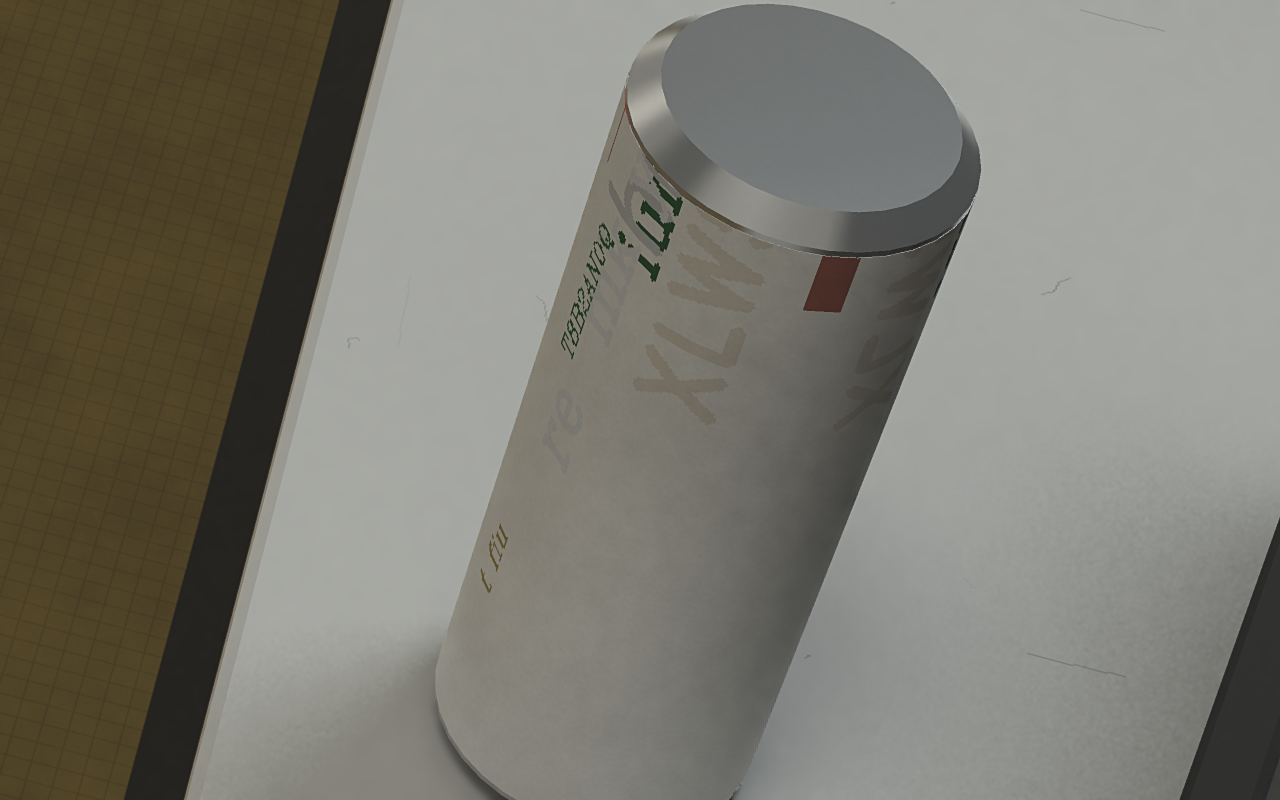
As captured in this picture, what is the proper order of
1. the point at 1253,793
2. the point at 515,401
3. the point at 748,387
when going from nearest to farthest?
the point at 1253,793
the point at 748,387
the point at 515,401

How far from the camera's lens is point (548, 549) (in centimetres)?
73.9

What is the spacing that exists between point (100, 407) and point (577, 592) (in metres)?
1.314

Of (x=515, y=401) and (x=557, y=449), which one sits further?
(x=515, y=401)

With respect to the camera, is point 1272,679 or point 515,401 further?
point 515,401

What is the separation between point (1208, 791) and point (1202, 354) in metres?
0.399

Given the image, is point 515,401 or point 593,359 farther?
point 515,401

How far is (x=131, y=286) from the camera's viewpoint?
2.093 m

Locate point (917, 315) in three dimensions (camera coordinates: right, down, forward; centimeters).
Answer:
(4.0, -1.2, 71.0)

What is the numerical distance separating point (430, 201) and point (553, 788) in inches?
5.86

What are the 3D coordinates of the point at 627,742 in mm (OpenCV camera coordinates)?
(-2, 53, 756)

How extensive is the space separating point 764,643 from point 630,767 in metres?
0.030

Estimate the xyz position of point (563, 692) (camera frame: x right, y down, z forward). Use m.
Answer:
(-0.012, 0.045, 0.752)

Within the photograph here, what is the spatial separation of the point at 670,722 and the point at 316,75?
1493 millimetres

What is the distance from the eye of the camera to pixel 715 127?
0.694 metres

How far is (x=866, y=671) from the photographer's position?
817mm

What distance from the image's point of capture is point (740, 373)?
27.69 inches

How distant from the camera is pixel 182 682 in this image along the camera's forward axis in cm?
138.7

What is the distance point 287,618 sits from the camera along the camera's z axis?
31.20 inches

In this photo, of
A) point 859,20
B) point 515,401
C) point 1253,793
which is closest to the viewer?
point 1253,793

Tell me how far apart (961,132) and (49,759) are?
1225 millimetres

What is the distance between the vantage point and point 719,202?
687mm

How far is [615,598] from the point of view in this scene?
0.737 m
